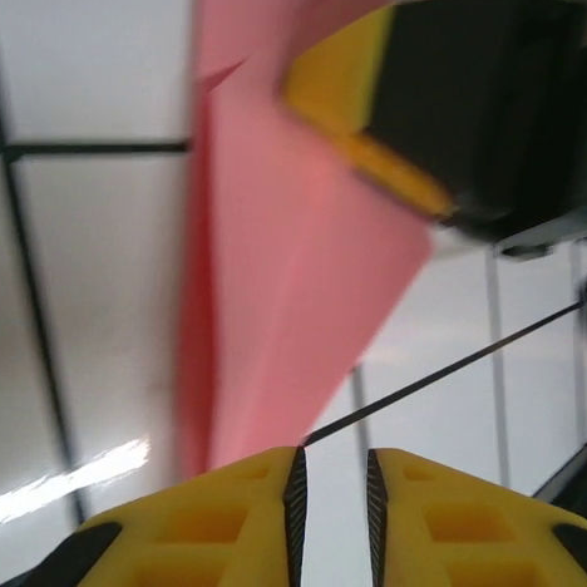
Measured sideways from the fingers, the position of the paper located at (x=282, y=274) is 1.7 cm left.
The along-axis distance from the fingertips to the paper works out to 7.9 cm.
